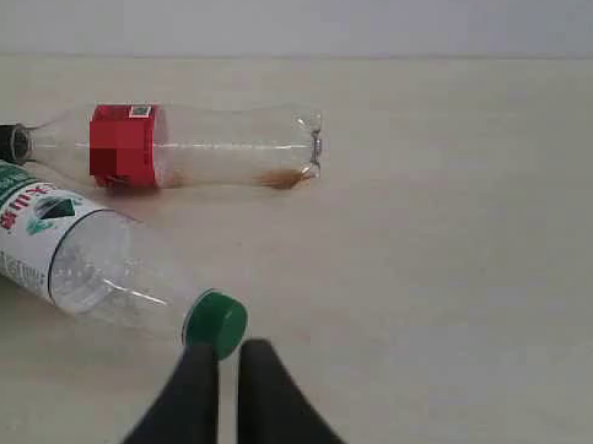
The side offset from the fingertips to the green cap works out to 0.004 meters left.
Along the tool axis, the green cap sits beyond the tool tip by 0.161 meters.
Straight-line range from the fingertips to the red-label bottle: 0.333 meters.
